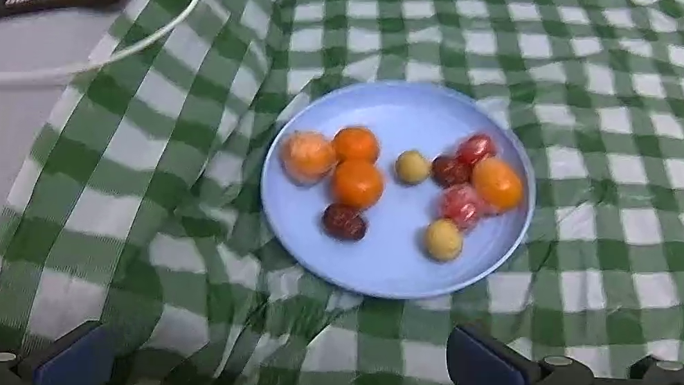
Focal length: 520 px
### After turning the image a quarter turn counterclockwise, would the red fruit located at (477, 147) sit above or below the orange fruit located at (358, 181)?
above

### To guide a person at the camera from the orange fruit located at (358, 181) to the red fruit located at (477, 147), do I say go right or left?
right

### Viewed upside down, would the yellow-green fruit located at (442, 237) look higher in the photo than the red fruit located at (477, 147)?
yes

